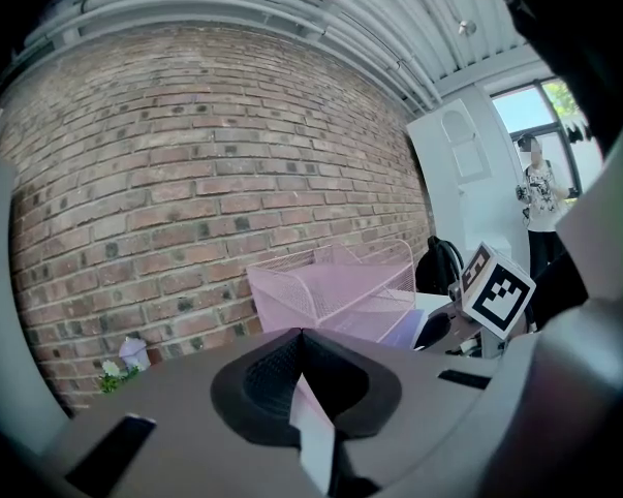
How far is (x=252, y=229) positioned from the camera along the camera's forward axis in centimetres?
42.4

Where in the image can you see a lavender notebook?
(405, 328)

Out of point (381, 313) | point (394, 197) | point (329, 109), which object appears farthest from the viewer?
point (394, 197)

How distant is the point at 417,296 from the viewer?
568 millimetres

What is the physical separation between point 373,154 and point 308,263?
756 mm

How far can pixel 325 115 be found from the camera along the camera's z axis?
0.618 meters

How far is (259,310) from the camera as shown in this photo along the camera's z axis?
15.06 inches

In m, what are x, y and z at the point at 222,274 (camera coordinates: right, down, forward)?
(-0.234, 0.067, 0.373)

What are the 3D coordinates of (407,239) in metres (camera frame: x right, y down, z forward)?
(0.628, -0.065, 0.935)

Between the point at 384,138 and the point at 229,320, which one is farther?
the point at 384,138

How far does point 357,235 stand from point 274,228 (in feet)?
1.217

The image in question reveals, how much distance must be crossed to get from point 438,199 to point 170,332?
5.681ft

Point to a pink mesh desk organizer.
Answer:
(328, 286)

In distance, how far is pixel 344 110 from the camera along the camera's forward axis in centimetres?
70.2

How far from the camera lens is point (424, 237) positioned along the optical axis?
111.7cm

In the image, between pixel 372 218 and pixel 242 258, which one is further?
pixel 372 218

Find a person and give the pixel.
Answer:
(542,188)

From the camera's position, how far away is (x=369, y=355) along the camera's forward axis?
6.2 centimetres

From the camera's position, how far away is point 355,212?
664mm

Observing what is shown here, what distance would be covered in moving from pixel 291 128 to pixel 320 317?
0.653 m
